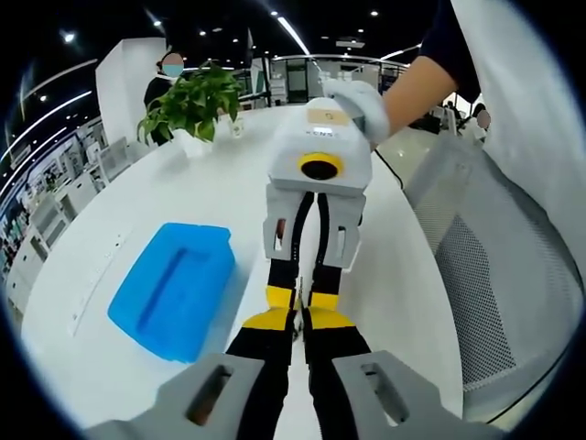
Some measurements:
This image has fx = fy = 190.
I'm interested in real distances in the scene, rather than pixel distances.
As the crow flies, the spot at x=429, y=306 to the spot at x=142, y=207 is 62 centimeters.
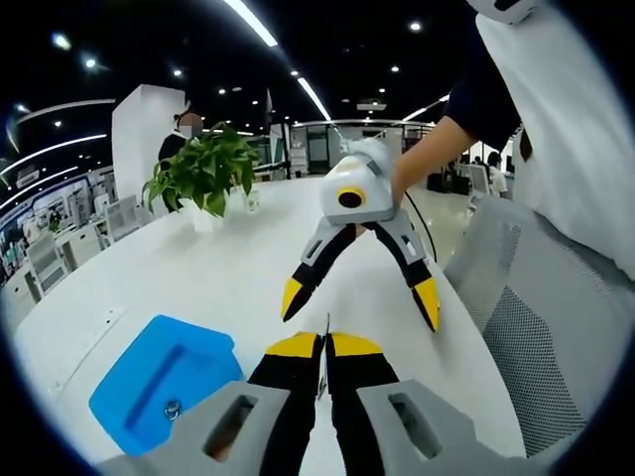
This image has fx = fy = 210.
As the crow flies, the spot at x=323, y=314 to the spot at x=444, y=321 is 17 centimeters.
